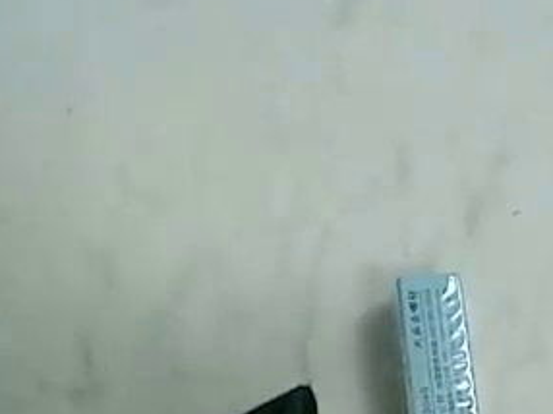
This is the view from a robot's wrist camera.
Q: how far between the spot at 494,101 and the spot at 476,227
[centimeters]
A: around 4.1 cm
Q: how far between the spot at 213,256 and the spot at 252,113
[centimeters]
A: around 4.6 cm
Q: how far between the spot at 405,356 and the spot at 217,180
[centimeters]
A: around 7.7 cm
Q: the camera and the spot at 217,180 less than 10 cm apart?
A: no
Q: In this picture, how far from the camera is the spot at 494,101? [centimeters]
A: around 25.2 cm
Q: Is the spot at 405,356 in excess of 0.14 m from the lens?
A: yes
